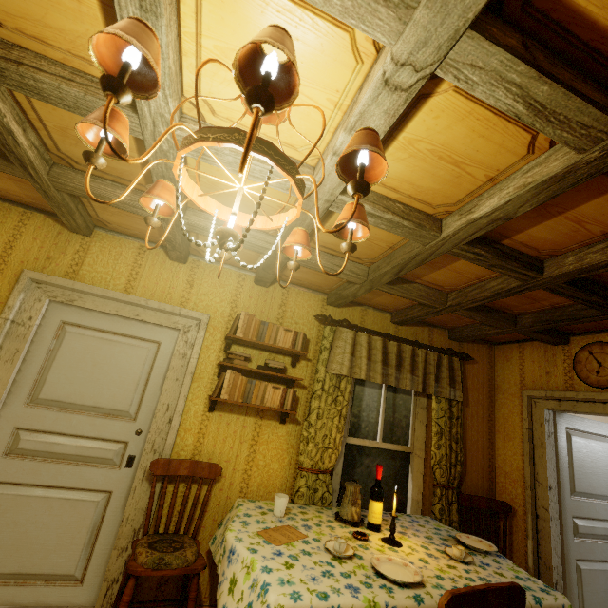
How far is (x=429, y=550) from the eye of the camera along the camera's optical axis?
2234 millimetres

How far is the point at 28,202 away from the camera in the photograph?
262 cm

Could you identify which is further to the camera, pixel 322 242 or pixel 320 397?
pixel 320 397

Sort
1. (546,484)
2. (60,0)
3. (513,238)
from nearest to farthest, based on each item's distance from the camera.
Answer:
(60,0) → (513,238) → (546,484)

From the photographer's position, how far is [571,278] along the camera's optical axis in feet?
6.51

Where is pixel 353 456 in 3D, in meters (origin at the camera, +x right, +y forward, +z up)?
(0.52, 3.18, -1.59)

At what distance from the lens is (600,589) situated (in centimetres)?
296

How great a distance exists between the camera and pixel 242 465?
276 centimetres

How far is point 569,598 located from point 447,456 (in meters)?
1.49

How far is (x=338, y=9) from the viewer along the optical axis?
0.87m

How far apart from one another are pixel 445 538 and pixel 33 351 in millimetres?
3747

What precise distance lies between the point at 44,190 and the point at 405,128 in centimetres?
240

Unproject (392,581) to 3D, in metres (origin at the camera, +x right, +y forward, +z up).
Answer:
(0.50, 1.72, -1.57)

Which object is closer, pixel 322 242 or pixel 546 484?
pixel 322 242

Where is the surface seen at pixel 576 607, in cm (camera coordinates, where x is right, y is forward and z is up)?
(253, 283, -282)

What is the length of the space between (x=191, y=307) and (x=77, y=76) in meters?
1.91

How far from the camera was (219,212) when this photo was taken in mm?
1301

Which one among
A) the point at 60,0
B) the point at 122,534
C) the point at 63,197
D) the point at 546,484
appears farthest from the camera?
the point at 546,484

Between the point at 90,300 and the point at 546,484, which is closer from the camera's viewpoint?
the point at 90,300

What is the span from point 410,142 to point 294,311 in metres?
2.14

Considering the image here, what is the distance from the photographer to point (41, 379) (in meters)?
2.48

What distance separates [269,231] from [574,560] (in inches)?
167

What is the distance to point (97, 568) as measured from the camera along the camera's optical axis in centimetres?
232
